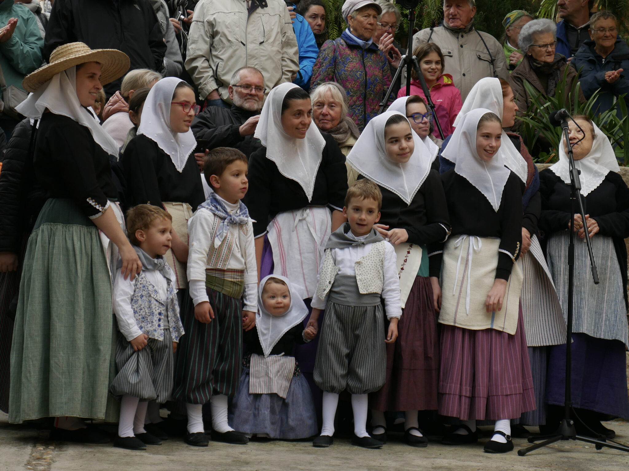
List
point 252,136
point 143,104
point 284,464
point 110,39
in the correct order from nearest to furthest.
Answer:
point 284,464, point 143,104, point 252,136, point 110,39

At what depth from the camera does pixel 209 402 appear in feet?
28.4

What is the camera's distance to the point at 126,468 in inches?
261

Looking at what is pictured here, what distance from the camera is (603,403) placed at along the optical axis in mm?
9391

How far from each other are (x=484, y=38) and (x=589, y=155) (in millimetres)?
4663

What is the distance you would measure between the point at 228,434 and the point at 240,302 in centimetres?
78

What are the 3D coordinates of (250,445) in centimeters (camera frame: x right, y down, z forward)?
(-35, 115, 814)

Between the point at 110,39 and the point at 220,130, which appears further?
the point at 110,39

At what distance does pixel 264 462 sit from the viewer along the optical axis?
7.23 meters

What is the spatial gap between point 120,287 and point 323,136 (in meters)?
2.17

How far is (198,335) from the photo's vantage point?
8164 millimetres

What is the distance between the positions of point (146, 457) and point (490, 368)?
2.36 meters

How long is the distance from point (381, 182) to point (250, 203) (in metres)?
0.80

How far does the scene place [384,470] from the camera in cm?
714

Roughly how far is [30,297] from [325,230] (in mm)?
2247

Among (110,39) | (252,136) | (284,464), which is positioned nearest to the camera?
(284,464)

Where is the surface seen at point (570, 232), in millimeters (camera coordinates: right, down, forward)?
(1515, -15, 8797)

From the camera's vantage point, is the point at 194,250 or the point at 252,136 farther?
the point at 252,136

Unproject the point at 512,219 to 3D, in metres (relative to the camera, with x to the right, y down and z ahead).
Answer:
(1.18, -0.09, 8.86)

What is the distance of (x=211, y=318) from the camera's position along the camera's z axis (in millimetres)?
8062

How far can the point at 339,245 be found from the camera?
861 centimetres

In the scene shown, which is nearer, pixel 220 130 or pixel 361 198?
pixel 361 198

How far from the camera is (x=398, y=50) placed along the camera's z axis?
1377cm
